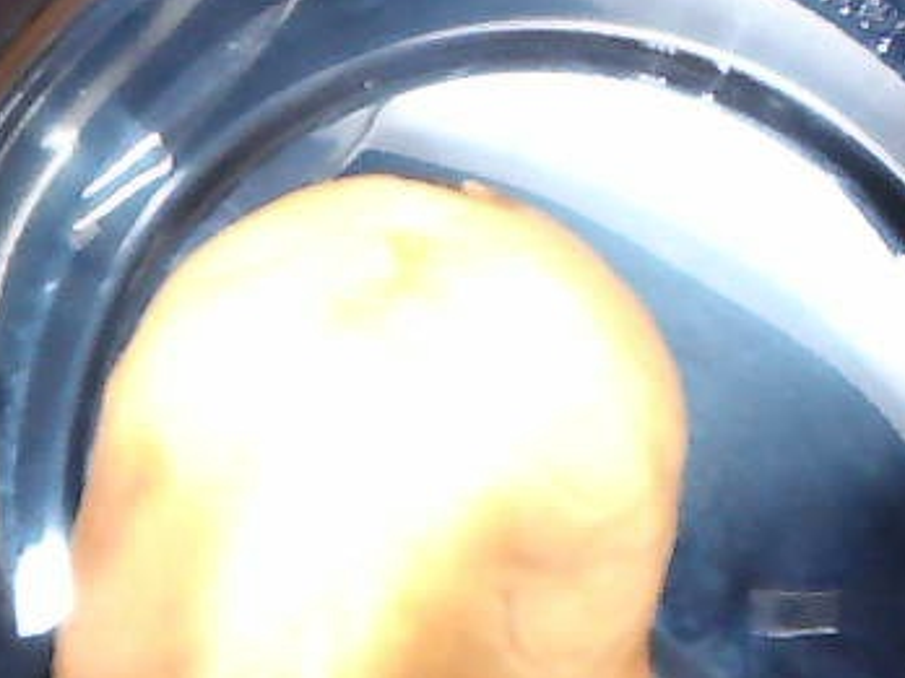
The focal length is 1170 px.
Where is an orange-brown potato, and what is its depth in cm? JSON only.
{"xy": [370, 635], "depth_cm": 8.4}
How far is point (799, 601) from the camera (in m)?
0.18
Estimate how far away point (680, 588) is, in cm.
17.9
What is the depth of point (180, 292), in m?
0.10
